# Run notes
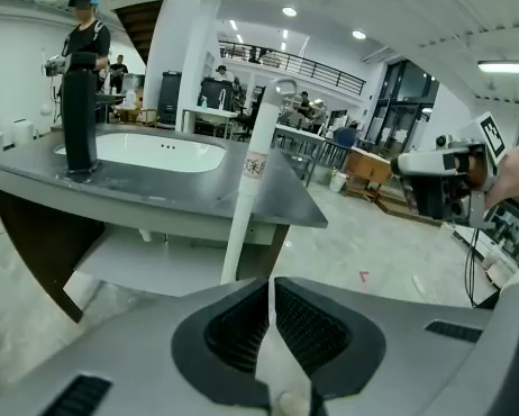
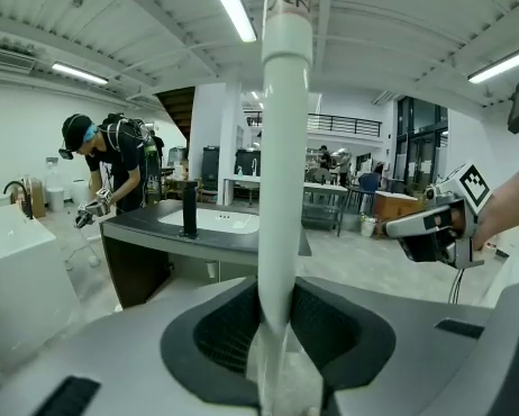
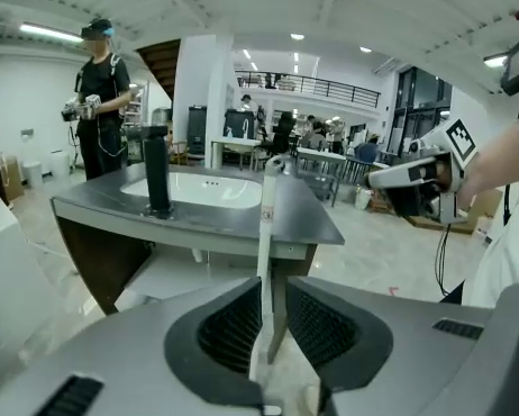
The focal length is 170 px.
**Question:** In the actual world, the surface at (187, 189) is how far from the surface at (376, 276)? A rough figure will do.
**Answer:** Somewhere around 5 ft.

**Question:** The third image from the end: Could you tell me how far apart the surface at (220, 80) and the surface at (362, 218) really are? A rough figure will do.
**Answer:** I'd say 10 ft.

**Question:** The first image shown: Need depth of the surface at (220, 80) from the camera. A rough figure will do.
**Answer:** 7 ft.

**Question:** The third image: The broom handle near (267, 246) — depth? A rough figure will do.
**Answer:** Close to 1 ft.

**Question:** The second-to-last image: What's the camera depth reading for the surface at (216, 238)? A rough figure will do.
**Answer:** About 2 ft from the camera.

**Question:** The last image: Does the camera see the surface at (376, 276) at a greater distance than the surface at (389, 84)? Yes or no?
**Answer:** No.

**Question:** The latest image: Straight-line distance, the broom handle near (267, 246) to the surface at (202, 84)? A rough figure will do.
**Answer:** That's roughly 12 ft.

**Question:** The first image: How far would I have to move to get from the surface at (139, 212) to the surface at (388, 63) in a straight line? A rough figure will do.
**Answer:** 29 ft or so.

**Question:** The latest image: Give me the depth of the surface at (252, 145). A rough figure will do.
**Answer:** Roughly 8 ft from the viewpoint.

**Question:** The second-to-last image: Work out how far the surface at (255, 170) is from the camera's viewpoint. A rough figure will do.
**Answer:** Looks like 10 ft.

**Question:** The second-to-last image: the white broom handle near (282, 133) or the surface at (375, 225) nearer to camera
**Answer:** The white broom handle near (282, 133), I think.

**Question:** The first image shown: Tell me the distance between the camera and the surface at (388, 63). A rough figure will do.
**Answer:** That's 14 ft.

